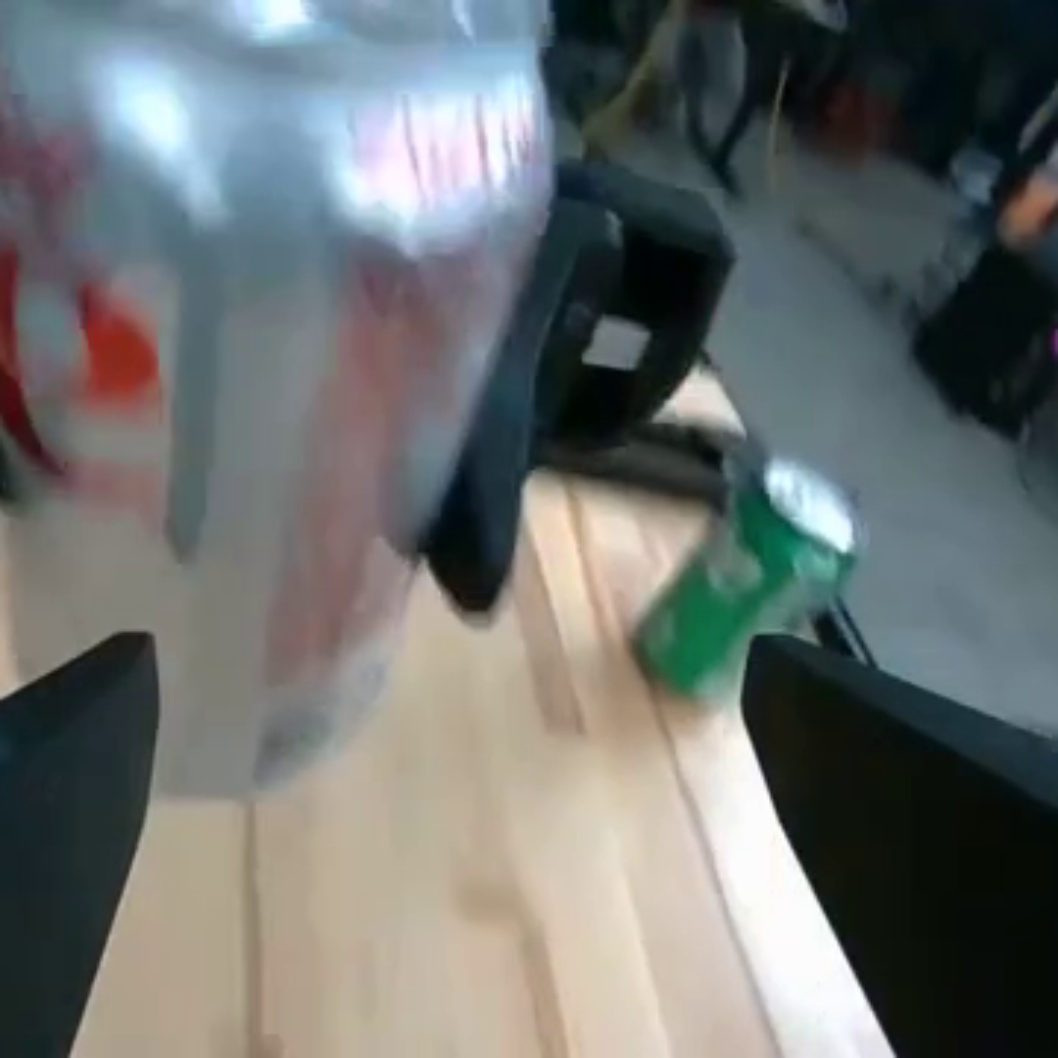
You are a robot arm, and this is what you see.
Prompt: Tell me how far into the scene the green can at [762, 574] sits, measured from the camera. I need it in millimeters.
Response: The depth is 444 mm.

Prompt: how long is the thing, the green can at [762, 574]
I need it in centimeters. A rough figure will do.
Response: About 13 cm.

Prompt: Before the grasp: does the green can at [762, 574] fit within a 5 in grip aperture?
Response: Yes

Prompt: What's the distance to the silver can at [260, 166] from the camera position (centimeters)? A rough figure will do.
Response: Roughly 8 cm.

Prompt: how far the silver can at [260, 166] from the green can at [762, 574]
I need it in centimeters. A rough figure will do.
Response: Close to 41 cm.

